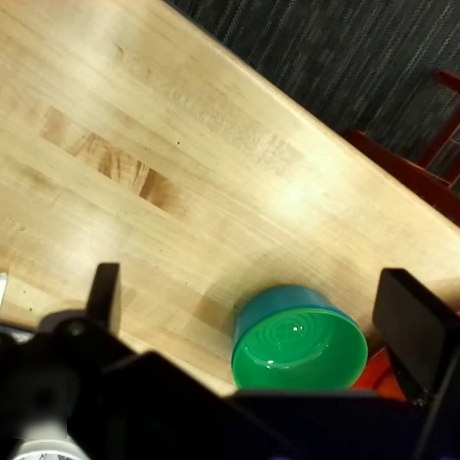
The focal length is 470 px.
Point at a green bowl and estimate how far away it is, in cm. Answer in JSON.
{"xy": [298, 352], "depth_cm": 46.7}
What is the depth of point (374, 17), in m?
1.226
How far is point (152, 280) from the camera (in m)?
0.431
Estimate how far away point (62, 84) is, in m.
0.348
